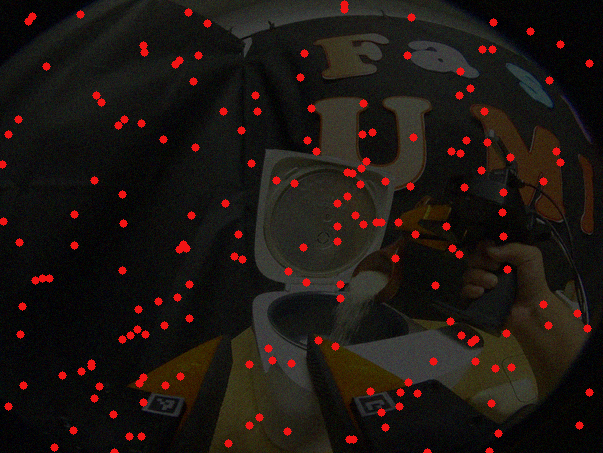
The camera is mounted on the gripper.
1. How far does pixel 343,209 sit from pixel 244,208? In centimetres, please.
41.4 cm
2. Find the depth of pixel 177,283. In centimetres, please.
53.2 cm
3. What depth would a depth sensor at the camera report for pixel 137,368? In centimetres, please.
38.7 cm
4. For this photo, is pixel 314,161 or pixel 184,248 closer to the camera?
pixel 314,161
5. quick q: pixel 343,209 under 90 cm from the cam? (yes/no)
yes
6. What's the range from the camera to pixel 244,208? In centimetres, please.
71.8 cm
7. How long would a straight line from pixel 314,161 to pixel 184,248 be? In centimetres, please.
43.1 cm
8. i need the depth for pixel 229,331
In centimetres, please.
64.7 cm
